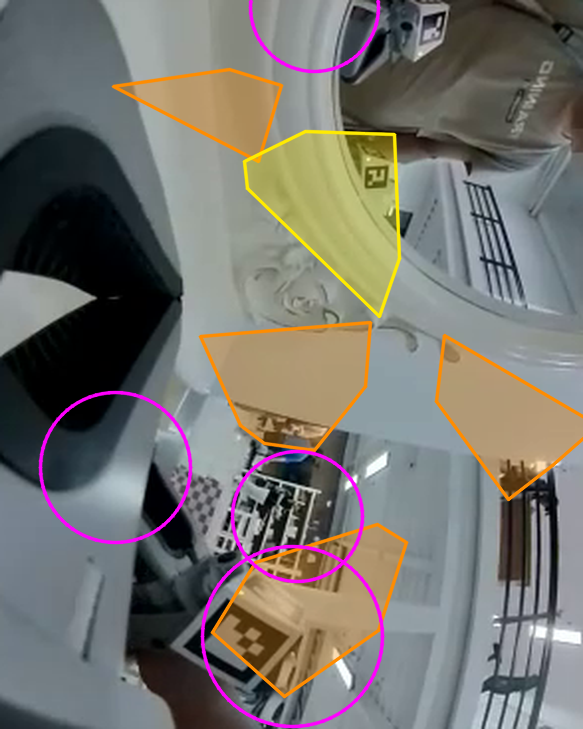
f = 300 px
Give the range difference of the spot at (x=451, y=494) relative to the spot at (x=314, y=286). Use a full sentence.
Seen from the camera, the spot at (x=451, y=494) lies further off than the spot at (x=314, y=286) by about 91.5 inches.
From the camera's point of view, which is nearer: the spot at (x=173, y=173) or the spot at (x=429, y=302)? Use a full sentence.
For the spot at (x=173, y=173) versus the spot at (x=429, y=302), closer to the camera is the spot at (x=173, y=173).
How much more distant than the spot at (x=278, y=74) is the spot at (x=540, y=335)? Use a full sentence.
Seen from the camera, the spot at (x=540, y=335) lies further off than the spot at (x=278, y=74) by about 6.8 inches.
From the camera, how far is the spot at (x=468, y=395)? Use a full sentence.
The distance from the camera to the spot at (x=468, y=395) is 20.5 inches.
